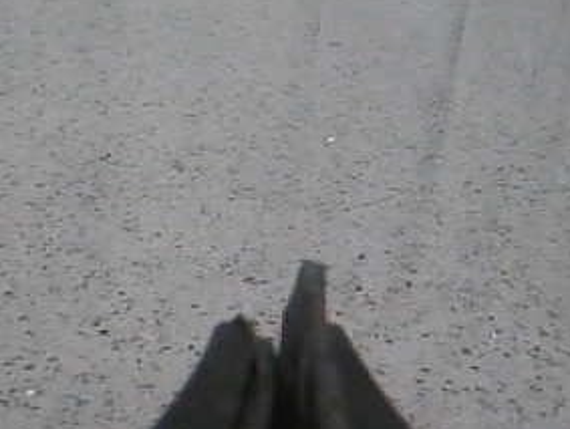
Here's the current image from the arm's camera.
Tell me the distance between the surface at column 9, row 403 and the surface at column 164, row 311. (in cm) 5.4 cm
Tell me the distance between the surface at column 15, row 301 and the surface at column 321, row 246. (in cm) 9.8 cm
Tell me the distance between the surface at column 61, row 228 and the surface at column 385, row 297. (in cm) 10.5 cm
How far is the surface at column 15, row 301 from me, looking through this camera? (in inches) 10.9 in
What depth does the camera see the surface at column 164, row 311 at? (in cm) 28.0 cm
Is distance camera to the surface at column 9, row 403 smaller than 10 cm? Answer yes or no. no
